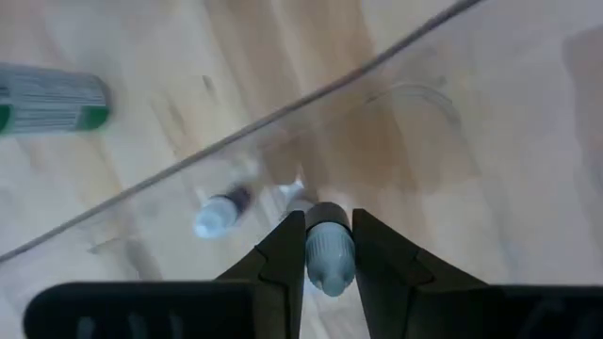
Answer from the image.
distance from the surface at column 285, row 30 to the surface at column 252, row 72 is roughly 3 centimeters
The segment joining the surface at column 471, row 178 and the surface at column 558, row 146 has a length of 5 centimeters.
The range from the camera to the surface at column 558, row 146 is 16 centimeters.
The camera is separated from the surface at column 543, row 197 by 17 centimeters.
